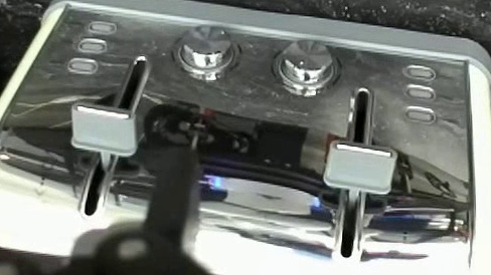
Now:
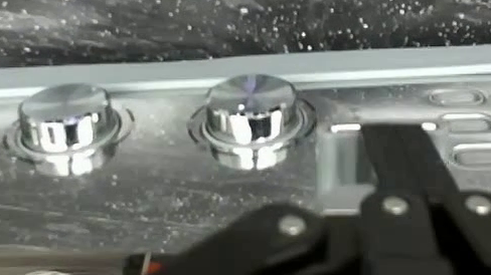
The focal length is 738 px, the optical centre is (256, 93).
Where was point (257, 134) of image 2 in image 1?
[307, 78]
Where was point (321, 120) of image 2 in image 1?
[343, 74]
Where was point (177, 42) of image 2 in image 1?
out of view
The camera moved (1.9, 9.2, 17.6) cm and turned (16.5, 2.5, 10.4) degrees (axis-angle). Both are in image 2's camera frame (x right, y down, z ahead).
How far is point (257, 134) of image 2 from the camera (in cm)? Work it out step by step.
Same point in image 1: (307, 78)
Lens distortion: small
Corrected for the turn = (307, 78) rotated by (-16.5, -2.5, -10.4) degrees = (292, 288)
Disparity in y = 288 - 134 = 154 px
Pixels from centre = 288 - 93 = 195 px
Depth = (focal length * move down - pixels from centre * move ahead) / disparity = (738 * 9.2 - 195 * 17.6) / 154 = (6789.6 - 3432) / 154 = 3357.6 / 154 = 21.8 cm
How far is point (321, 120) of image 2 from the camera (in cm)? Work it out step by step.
Same point in image 1: (343, 74)
Lens distortion: small
Corrected for the turn = (343, 74) rotated by (-16.5, -2.5, -10.4) degrees = (327, 276)
Disparity in y = 276 - 120 = 156 px
Pixels from centre = 276 - 93 = 183 px
Depth = (focal length * move down - pixels from centre * move ahead) / disparity = (738 * 9.2 - 183 * 17.6) / 156 = (6789.6 - 3220.8) / 156 = 3568.8 / 156 = 22.9 cm
